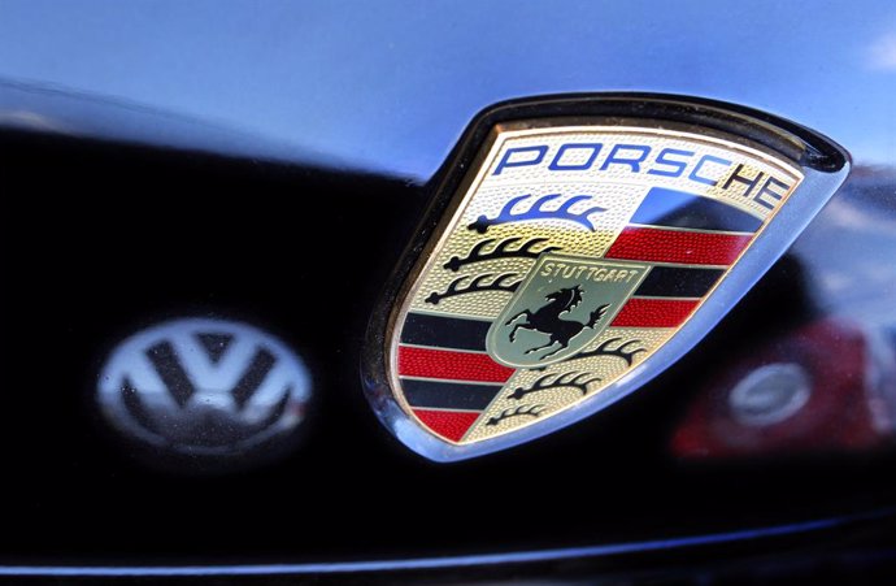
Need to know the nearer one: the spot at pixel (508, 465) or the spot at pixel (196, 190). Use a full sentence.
Looking at the spot at pixel (508, 465) and the spot at pixel (196, 190), the camera sits closer to the spot at pixel (196, 190).
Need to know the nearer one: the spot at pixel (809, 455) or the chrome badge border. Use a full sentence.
Looking at the spot at pixel (809, 455) and the chrome badge border, the camera sits closer to the chrome badge border.
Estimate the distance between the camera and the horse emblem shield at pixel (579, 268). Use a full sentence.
By my estimate, the horse emblem shield at pixel (579, 268) is 18.9 centimeters from the camera.
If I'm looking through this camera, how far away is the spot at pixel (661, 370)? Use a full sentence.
The estimated depth of the spot at pixel (661, 370) from the camera is 21.0 centimeters.
